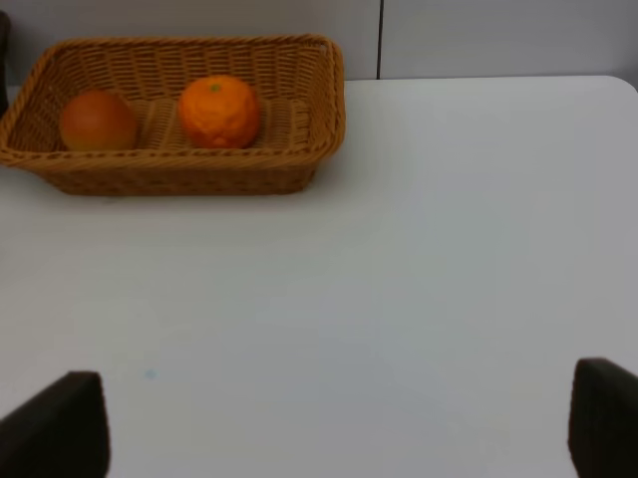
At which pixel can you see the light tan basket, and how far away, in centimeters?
[198, 174], 51.8 centimeters

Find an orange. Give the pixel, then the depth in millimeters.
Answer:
(218, 111), 546 millimeters

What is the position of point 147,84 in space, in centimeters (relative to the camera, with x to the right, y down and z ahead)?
(-18.0, -16.9, 64.1)

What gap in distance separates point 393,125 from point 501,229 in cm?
17.4

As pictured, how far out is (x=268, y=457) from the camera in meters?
0.385

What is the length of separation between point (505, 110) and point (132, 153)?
0.385 metres

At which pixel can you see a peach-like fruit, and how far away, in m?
(99,120), 0.539 m

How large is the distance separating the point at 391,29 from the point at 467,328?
0.352m

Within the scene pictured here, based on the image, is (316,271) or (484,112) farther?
(484,112)

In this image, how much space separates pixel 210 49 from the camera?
0.621 m

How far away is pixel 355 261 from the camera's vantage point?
497 millimetres

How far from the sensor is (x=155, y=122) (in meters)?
0.617

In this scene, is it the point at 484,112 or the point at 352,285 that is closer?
the point at 352,285

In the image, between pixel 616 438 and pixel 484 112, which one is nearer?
pixel 616 438

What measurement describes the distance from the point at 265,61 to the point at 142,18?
13.8 cm

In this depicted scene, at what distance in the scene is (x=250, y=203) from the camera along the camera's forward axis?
55.0cm

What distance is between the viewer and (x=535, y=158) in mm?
582

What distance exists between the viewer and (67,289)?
0.485 metres

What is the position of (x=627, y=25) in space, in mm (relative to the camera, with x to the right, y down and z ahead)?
(329, -231, 641)

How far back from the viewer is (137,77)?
2.089ft
